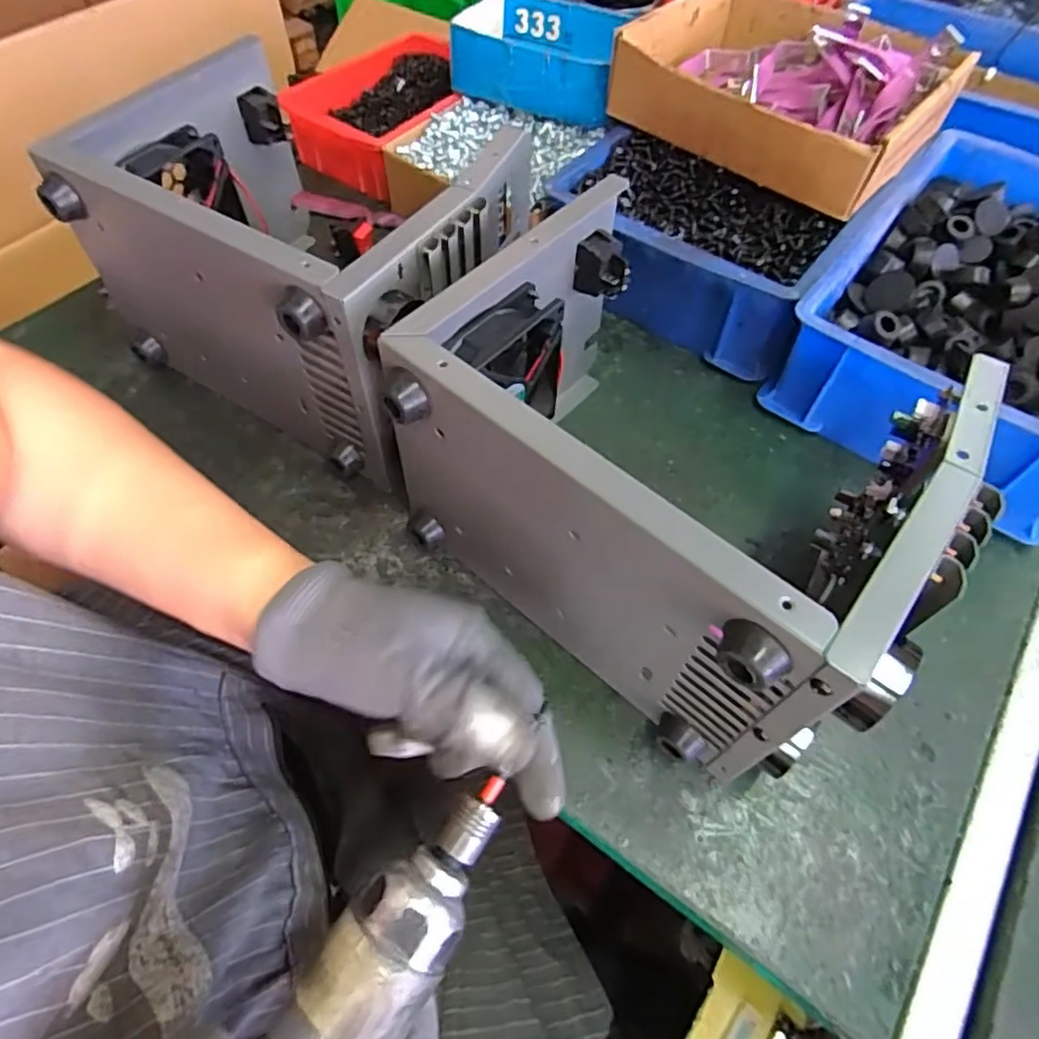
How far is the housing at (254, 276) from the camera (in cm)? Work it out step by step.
Edges: (32, 148), (529, 204)
True size: about 33.4 cm
Size in pixels = sqrt((529 - 32)^2 + (204 - 148)^2) = 500 px
Focal length: about 650 px
Depth = focal length * true size / size in pixels = 650 * 33.4 / 500 = 43.4 cm
